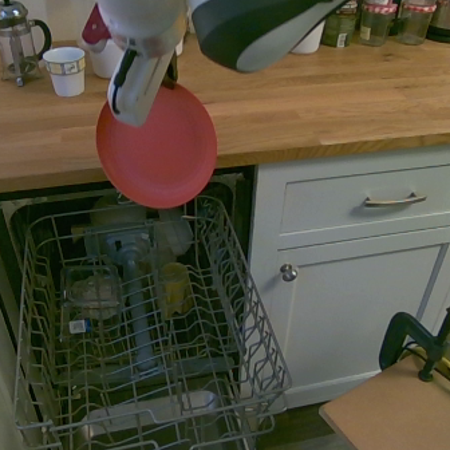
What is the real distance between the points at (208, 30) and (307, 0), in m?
0.085
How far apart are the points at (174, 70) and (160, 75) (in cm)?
8.3
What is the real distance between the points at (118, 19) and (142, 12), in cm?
3.3
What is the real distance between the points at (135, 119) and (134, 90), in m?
0.049
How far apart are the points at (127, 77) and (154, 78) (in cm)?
5.3
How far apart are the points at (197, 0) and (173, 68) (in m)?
0.258
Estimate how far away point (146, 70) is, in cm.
59.8
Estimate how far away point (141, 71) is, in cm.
59.2
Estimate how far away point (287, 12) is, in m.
0.439
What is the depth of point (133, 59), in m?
0.581
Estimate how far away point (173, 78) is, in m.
0.735
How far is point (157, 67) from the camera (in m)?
0.630
